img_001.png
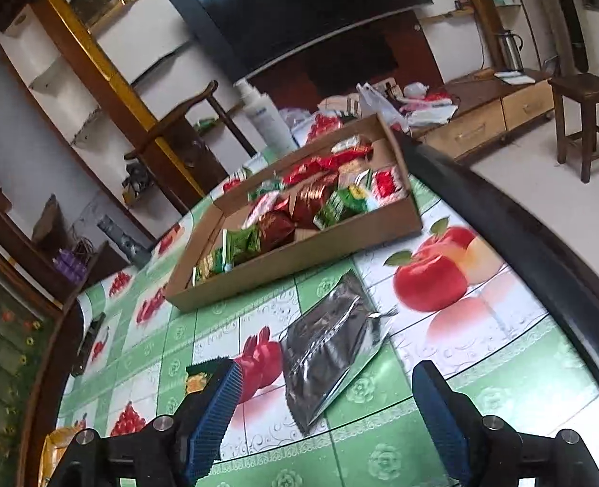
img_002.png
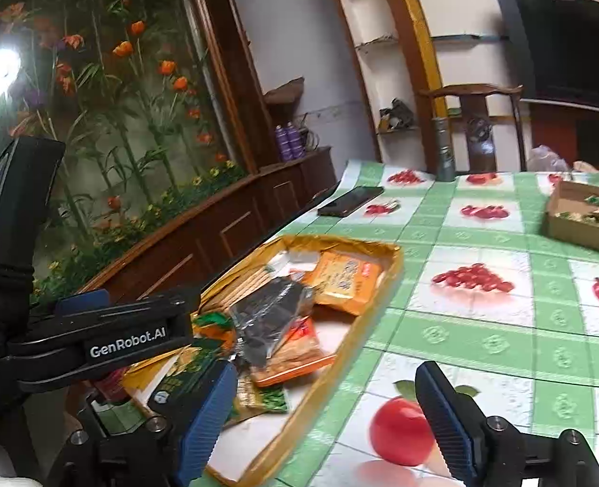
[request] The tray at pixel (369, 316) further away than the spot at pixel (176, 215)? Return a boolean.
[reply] false
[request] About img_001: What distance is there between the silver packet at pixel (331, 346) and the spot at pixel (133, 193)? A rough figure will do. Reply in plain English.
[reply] The distance is about 1.53 meters.
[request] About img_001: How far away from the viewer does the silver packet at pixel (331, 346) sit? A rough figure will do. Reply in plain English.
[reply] The camera is 0.18 meters from the silver packet at pixel (331, 346).
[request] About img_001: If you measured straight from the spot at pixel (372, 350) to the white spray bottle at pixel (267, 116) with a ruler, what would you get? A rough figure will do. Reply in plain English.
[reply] It comes to 0.38 meters.
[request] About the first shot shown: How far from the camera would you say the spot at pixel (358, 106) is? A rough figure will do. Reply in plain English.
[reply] 1.26 meters, roughly.
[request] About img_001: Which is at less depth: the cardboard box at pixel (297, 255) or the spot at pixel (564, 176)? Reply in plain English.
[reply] I'd say the cardboard box at pixel (297, 255).
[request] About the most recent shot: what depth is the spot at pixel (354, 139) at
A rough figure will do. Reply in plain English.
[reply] The spot at pixel (354, 139) sits about 1.79 meters away.
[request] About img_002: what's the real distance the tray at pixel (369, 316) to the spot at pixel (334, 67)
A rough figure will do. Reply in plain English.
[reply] Somewhere around 1.82 meters.
